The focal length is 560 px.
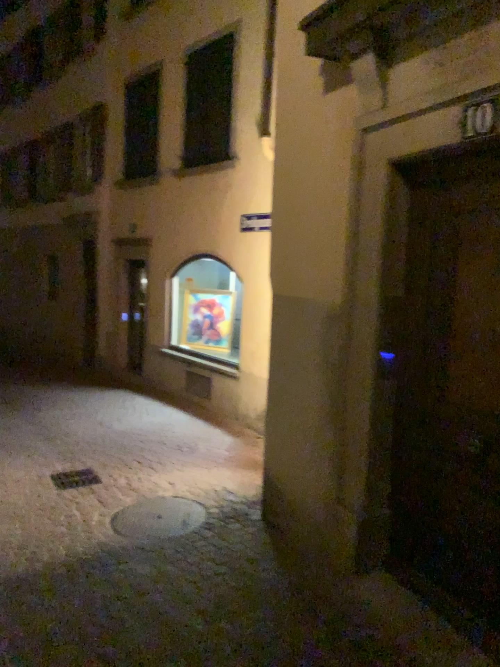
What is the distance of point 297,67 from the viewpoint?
12.5ft

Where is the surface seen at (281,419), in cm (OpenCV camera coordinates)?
(23, 66, 399)

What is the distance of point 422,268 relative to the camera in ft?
9.74

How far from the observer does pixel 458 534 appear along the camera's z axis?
2.77 m

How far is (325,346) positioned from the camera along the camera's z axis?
136 inches

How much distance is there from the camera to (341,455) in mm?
3312

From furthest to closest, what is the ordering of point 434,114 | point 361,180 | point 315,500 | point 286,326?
point 286,326
point 315,500
point 361,180
point 434,114

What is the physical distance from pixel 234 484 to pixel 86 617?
2140 millimetres

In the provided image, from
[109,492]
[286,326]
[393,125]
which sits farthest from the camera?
[109,492]

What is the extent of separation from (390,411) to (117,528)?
7.11 ft

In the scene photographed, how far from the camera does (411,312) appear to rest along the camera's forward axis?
3.01m

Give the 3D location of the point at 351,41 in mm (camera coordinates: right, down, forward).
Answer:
(556, -1542, 3037)

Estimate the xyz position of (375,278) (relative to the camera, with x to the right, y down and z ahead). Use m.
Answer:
(0.68, -0.26, 3.03)

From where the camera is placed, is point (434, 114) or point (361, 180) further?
point (361, 180)

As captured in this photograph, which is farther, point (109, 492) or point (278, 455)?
point (109, 492)

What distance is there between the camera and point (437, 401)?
2.94 meters

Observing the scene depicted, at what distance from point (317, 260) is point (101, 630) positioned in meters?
2.45

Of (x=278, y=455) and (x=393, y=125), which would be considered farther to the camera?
(x=278, y=455)

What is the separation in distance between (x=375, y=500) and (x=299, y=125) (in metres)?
2.45

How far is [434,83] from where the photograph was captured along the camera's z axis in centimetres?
264

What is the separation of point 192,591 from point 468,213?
249 cm

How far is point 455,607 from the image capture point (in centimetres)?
281

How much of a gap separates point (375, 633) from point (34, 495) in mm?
3008
